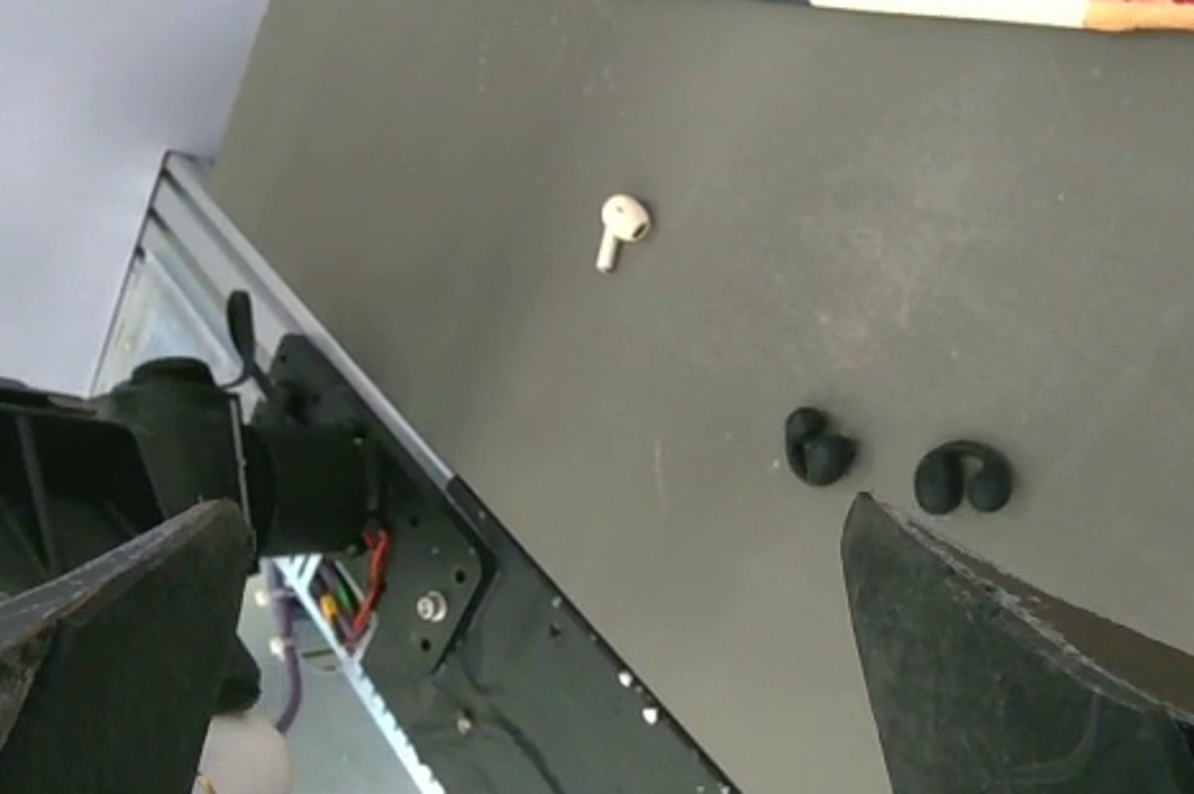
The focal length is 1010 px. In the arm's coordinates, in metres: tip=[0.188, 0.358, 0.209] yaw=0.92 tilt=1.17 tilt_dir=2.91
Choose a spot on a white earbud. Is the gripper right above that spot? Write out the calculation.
White earbud: pixel (626, 221)
Spot straight below the gripper: (1011, 517)
Offset right in the image ≈ -0.133 m
Offset up in the image ≈ 0.112 m
Image right, in the arm's axes = (cos(yaw), sin(yaw)) = (cos(0.92), sin(0.92)) = (0.606, 0.796)
Image up, in the arm's axes = (-sin(yaw), cos(yaw)) = (-0.796, 0.606)
Move = offset right × image right + offset up × image up = -0.133 × (0.606, 0.796) + 0.112 × (-0.796, 0.606) = (-0.170, -0.038) m
Goal = tip + move = (0.188, 0.358) + (-0.170, -0.038) = (0.018, 0.320) m
Distance to move = √((-0.170)² + (-0.038)²) = 0.174 m
Lined up (within 0.02 m)? 0.174 ≥ 0.02, so no
